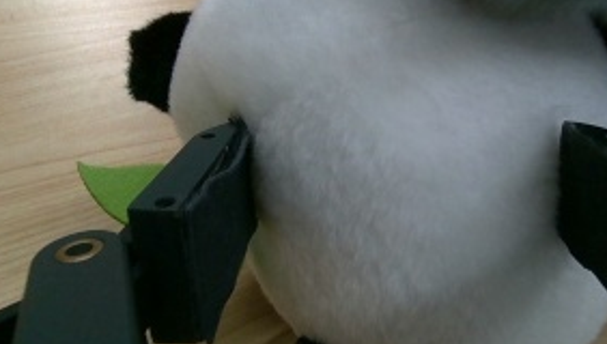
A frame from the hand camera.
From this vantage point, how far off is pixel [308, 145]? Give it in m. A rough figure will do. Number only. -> 0.10
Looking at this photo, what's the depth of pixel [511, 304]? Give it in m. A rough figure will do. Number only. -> 0.10
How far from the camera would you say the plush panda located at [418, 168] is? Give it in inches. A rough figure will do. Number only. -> 4
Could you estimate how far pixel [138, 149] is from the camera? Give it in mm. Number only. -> 192
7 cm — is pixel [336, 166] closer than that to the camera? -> No.
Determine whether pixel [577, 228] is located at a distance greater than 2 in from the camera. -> Yes.
